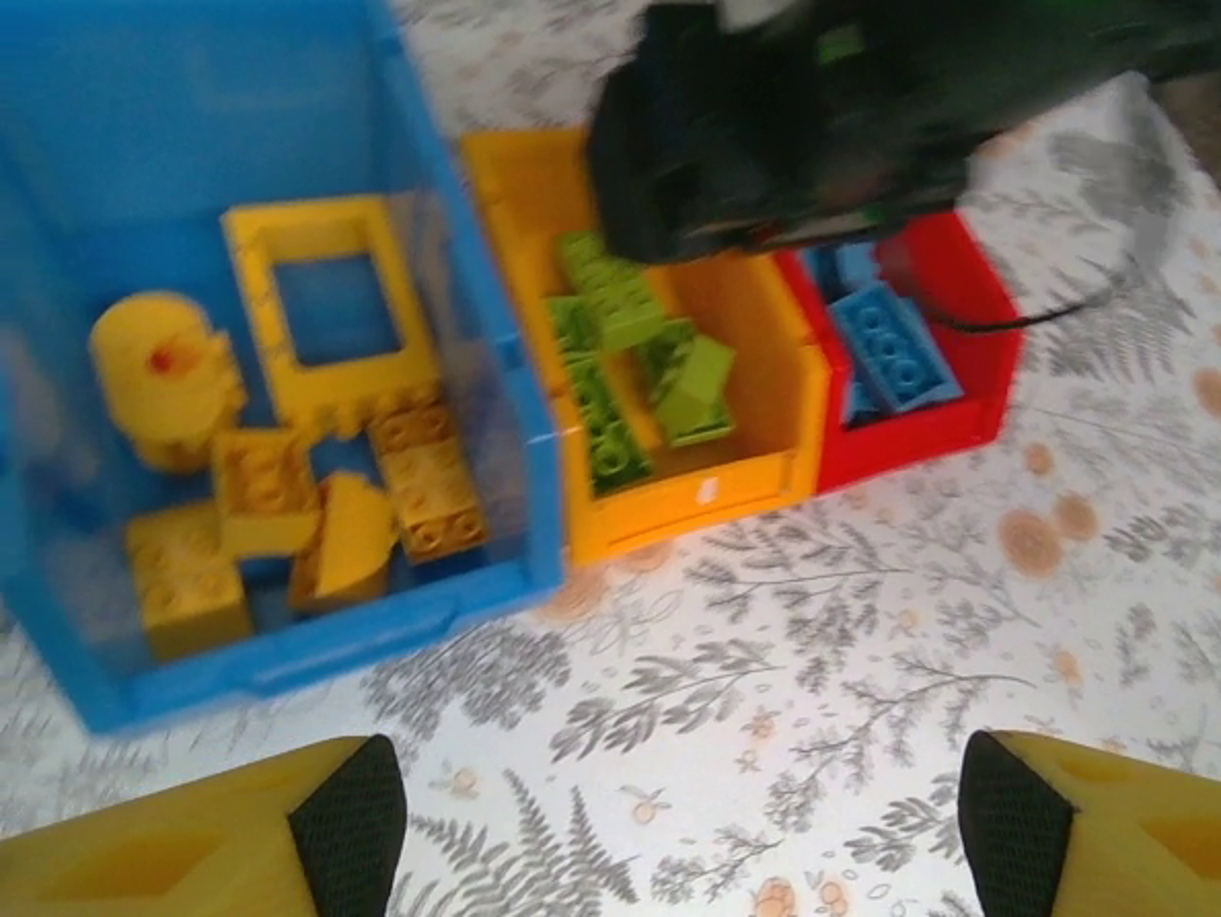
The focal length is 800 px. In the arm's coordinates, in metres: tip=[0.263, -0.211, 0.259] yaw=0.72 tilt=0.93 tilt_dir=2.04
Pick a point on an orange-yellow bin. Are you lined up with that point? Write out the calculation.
Orange-yellow bin: pixel (527, 173)
Where the gripper would land, going straight down: (476, 829)
Error right in the picture ≈ -0.009 m, after correcting for the viewing angle (in raw pixels, the point is right of the landing spot)
Error up in the picture ≈ 0.262 m
Picture right, in the arm's axes = (cos(yaw), sin(yaw)) = (cos(0.72), sin(0.72)) = (0.752, 0.659)
Picture up, in the arm's axes = (-sin(yaw), cos(yaw)) = (-0.659, 0.752)
Move = error right * picture right + error up * picture up = -0.009 * (0.752, 0.659) + 0.262 * (-0.659, 0.752) = (-0.179, 0.191) m
New position = tip + move = (0.263, -0.211) + (-0.179, 0.191) = (0.084, -0.020) m
Length of the move = sqrt((-0.179)^2 + 0.191^2) = 0.262 m
Lined up (within 0.02 m)? 0.262 >= 0.02, so no
